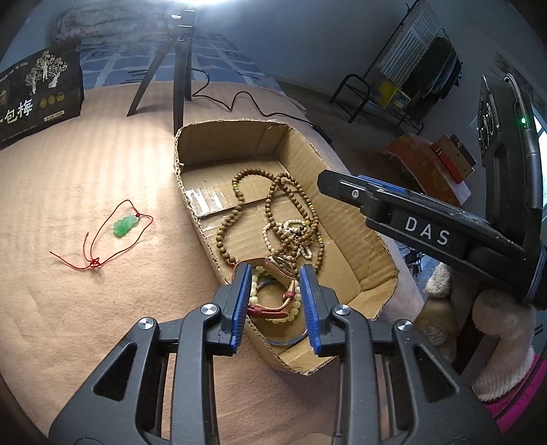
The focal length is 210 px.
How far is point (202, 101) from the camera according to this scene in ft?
1.183

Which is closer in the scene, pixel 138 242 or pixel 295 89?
pixel 138 242

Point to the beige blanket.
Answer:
(85, 171)

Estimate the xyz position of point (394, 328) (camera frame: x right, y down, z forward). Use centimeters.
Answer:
(4.7, 4.4, 6.4)

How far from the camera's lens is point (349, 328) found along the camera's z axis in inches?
2.64

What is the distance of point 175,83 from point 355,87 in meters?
1.934

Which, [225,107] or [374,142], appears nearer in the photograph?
[225,107]

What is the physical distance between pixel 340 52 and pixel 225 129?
1922mm

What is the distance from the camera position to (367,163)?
4.062 ft

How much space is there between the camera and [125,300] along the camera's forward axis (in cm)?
14.3

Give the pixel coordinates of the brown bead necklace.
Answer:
(268,207)

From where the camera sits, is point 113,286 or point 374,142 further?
point 374,142

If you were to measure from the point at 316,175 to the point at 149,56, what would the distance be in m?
0.711

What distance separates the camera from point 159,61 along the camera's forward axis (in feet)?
0.728

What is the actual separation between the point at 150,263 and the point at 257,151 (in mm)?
209

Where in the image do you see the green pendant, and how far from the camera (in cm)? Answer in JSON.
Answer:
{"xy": [125, 226], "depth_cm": 17.9}

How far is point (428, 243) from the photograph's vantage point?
6.9 cm

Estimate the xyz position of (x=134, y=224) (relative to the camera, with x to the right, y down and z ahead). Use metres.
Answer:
(-0.146, 0.008, 0.185)

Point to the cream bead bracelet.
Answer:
(274,320)

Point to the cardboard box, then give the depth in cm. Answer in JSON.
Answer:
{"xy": [356, 219], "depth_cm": 24.4}

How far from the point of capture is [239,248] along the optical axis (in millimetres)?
216

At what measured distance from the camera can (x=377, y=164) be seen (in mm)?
1310
